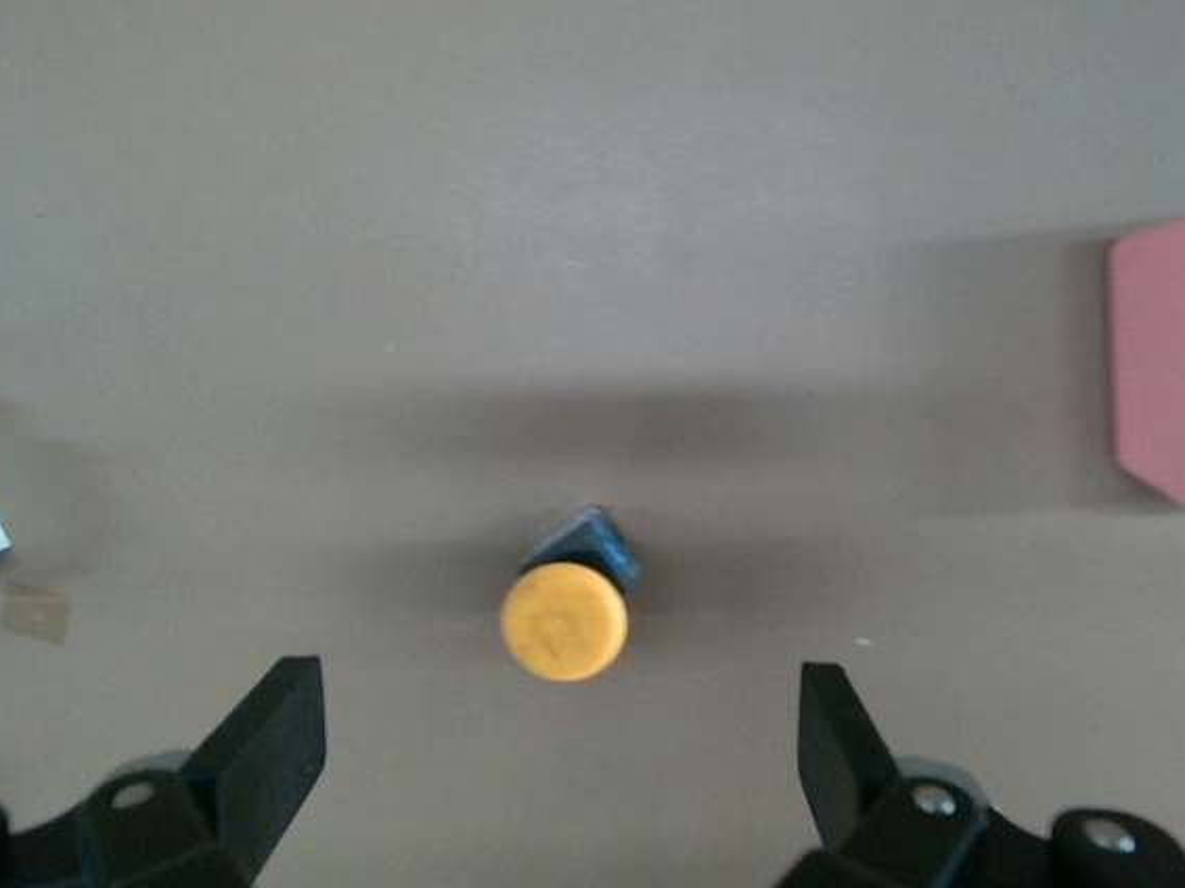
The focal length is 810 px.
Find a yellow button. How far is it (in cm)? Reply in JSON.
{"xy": [564, 616], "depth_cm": 25.4}
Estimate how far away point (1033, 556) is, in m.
0.331
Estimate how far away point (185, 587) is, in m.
0.342
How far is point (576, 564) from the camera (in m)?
0.258
